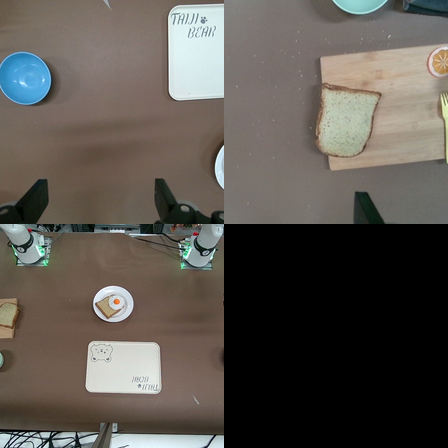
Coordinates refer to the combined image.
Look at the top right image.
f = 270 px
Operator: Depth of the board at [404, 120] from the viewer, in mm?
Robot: about 572 mm
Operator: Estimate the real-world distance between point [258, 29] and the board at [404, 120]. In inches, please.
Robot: about 13.5 in
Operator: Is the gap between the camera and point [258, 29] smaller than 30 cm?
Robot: no
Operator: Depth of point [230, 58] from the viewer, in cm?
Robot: about 49.8 cm
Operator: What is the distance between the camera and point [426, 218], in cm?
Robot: about 65.9 cm
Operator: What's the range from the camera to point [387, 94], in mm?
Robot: about 552 mm
